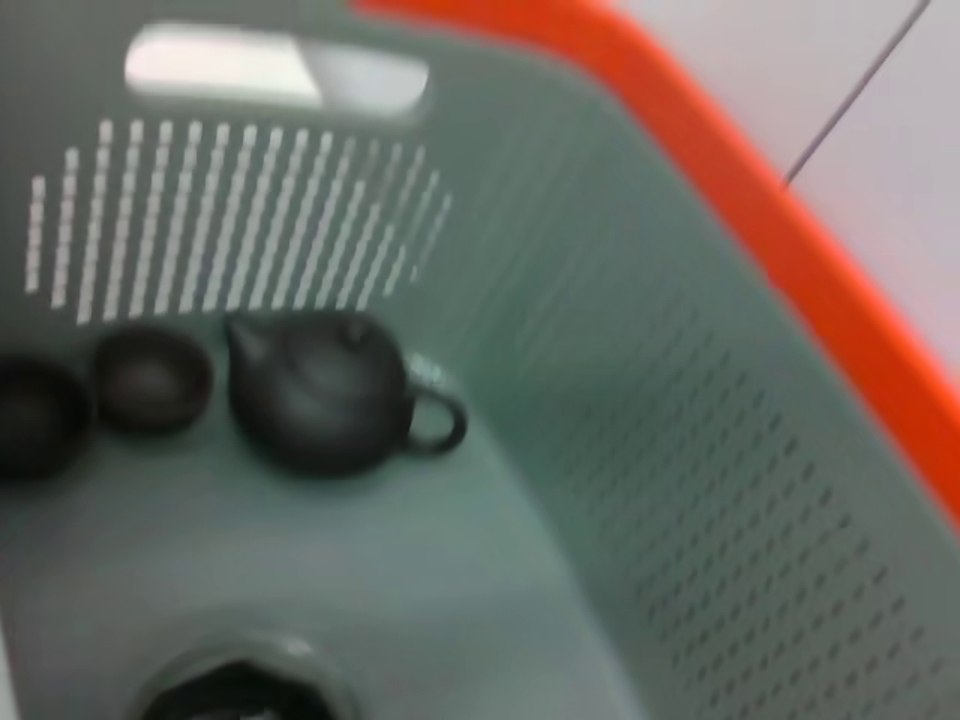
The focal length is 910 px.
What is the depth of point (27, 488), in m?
0.330
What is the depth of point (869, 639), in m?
0.298
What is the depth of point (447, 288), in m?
0.427
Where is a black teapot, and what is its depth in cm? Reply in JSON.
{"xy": [324, 398], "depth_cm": 36.4}
